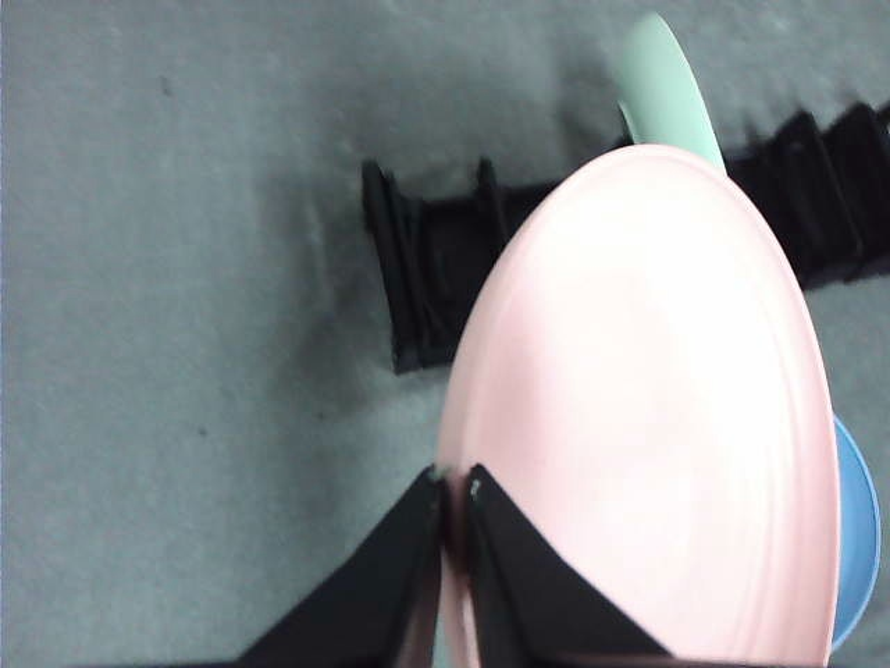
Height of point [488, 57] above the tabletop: 0 mm
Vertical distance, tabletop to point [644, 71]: 161 mm
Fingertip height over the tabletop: 294 mm
